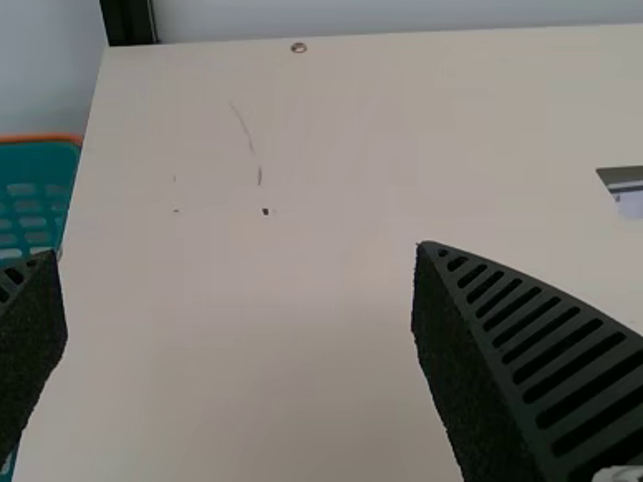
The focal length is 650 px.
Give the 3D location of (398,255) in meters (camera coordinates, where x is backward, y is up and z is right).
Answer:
(-0.402, -0.009, 0.047)

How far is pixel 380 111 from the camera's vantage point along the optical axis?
0.500 m

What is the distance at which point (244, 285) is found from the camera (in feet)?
1.246

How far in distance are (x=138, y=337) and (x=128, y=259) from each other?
0.195ft

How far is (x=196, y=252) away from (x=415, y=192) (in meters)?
0.152

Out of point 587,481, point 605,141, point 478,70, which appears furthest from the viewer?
point 478,70

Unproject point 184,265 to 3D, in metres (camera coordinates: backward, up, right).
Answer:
(-0.389, -0.015, -0.083)

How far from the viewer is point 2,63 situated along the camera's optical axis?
617 millimetres

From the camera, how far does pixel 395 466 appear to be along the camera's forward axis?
1.014 ft

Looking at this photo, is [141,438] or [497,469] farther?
[141,438]

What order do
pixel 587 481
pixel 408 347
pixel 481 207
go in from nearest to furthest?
pixel 587 481 < pixel 408 347 < pixel 481 207

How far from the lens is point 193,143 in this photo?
1.539ft

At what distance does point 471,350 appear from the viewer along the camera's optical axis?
10.3 cm

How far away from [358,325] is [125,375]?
0.426 ft

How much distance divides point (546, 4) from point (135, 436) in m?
0.549

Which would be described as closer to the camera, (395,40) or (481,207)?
(481,207)

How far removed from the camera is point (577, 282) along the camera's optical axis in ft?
1.295

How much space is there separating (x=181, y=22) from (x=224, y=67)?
109 mm

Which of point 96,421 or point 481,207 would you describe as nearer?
point 96,421

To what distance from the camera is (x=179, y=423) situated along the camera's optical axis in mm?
318

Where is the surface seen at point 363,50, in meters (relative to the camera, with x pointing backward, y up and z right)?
(-0.557, 0.162, 0.035)

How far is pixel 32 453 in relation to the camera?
0.302 metres

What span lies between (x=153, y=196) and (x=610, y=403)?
0.378m
